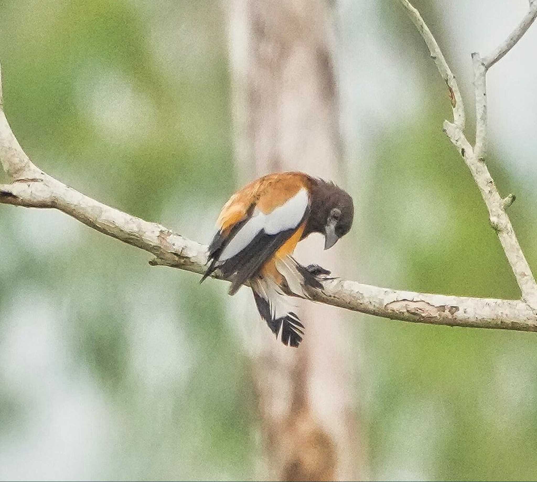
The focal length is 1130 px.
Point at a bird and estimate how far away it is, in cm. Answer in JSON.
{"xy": [275, 241], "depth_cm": 87.0}
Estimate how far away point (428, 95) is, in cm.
99.2
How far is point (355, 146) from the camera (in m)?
0.985
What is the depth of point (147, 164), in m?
1.011
